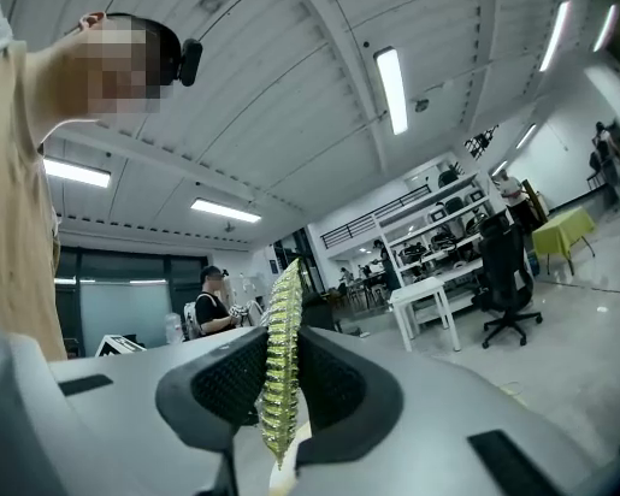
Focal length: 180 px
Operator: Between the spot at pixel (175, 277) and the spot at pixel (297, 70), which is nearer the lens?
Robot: the spot at pixel (297, 70)
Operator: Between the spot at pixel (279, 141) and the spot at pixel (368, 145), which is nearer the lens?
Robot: the spot at pixel (279, 141)
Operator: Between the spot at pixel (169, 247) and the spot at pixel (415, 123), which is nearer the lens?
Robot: the spot at pixel (415, 123)
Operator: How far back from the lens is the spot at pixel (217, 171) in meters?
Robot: around 2.11 meters
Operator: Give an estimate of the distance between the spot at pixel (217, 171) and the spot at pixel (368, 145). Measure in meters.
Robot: around 2.37 meters
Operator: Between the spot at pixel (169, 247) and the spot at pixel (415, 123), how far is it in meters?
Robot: around 5.07 meters
